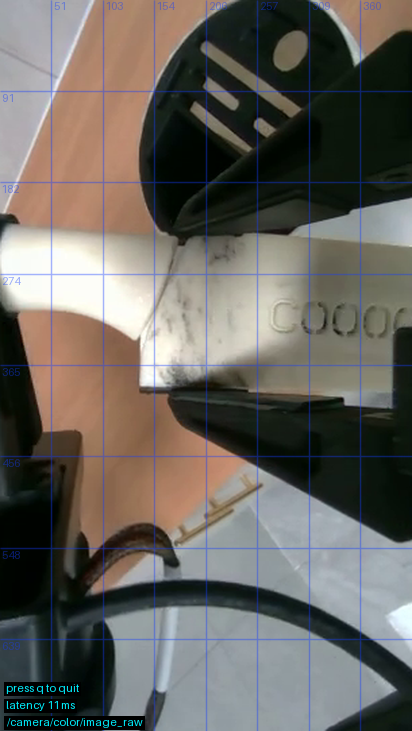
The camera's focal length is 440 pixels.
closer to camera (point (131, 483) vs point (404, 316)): point (404, 316)
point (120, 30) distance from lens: 61.9 centimeters
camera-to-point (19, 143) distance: 72.1 centimeters
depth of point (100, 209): 65.1 centimeters
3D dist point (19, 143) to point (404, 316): 79.2 centimeters
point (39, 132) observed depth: 72.1 centimeters
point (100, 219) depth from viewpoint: 65.0 centimeters
